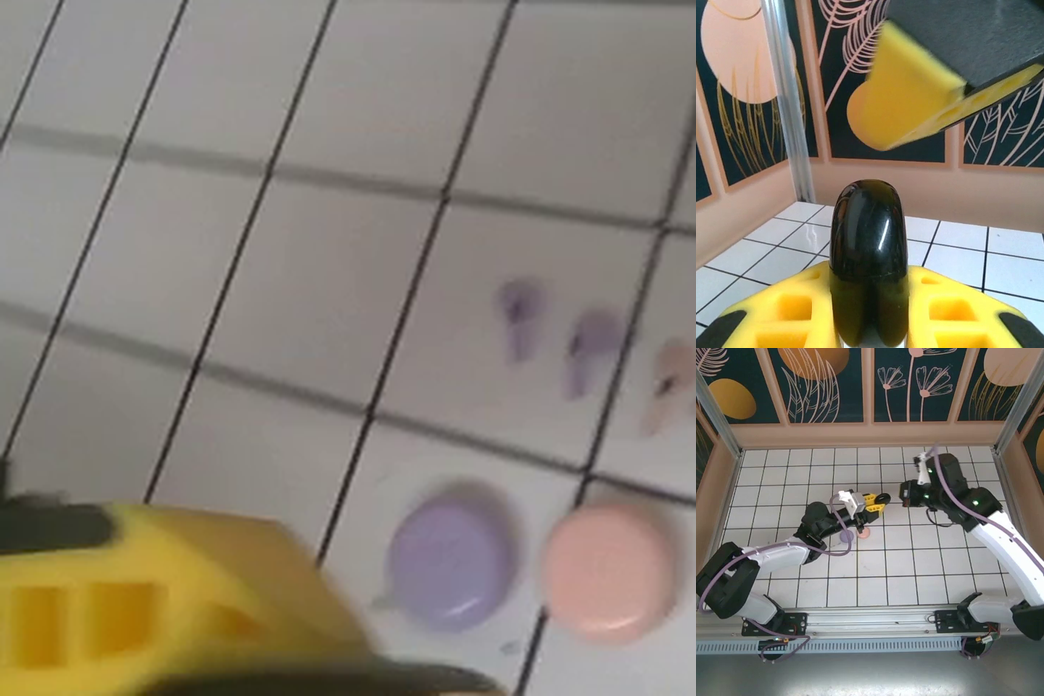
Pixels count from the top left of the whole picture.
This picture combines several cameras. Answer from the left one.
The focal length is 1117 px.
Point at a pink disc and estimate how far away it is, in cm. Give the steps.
Location: (607, 570)
Edges: (611, 497), (611, 640)
Apparent size = 640 - 497 = 143 px
Actual size ≈ 4.9 cm
Depth = focal length · actual size / apparent size = 1117 · 4.9 / 143 = 38.3 cm
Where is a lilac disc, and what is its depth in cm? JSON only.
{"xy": [449, 553], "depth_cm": 41.2}
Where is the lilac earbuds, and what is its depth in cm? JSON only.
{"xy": [522, 314], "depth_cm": 44.9}
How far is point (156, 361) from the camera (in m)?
0.533
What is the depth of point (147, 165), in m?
0.577
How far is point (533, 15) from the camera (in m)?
0.492
